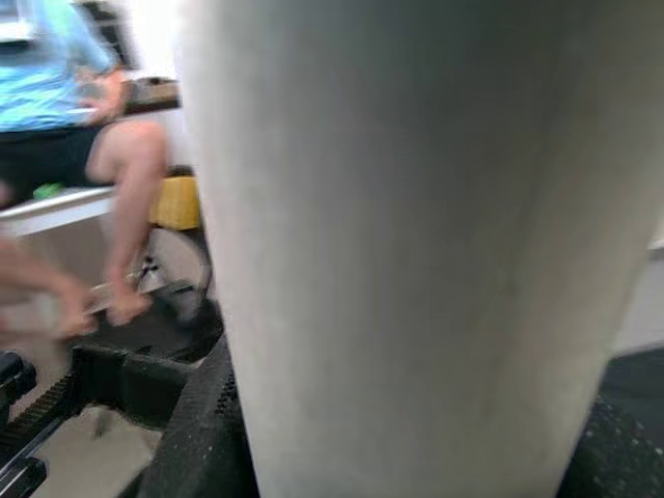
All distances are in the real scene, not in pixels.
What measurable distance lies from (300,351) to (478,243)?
25 millimetres

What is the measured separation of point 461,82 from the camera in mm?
38

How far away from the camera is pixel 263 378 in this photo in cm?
5.8

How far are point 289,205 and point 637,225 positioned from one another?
0.04 m

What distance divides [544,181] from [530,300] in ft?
0.04

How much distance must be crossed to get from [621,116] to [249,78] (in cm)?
3.6

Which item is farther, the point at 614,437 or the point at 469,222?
the point at 614,437

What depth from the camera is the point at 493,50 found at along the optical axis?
0.119 feet

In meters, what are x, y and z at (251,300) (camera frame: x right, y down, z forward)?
(-0.010, 0.007, 0.054)

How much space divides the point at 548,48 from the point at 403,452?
0.05 m

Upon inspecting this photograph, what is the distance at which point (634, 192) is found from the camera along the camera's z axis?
0.144ft

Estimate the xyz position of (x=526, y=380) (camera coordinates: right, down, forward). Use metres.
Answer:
(0.025, 0.016, 0.052)

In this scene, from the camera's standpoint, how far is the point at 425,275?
0.04 m

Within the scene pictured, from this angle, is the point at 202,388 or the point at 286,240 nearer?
the point at 286,240

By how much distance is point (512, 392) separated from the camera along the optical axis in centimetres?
5.2

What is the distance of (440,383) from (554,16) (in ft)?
0.13

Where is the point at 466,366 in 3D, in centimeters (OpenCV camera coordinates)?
(1.6, 1.4, 5.0)

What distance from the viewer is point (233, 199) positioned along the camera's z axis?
4.9cm

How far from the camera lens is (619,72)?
0.123 ft

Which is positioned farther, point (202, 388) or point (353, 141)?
point (202, 388)

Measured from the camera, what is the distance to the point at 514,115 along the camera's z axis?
39mm
